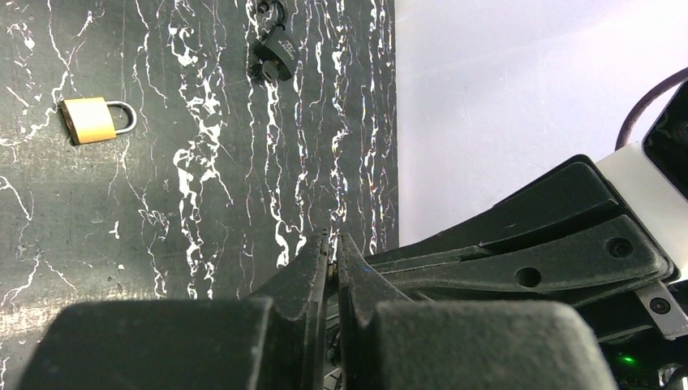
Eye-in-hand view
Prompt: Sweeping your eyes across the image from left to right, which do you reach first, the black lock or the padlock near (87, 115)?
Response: The padlock

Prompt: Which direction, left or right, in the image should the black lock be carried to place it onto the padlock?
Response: Left

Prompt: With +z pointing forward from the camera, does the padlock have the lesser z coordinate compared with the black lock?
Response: Yes

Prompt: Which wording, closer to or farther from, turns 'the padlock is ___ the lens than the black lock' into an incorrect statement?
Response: Farther from

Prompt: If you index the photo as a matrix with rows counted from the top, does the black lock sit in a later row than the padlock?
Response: No

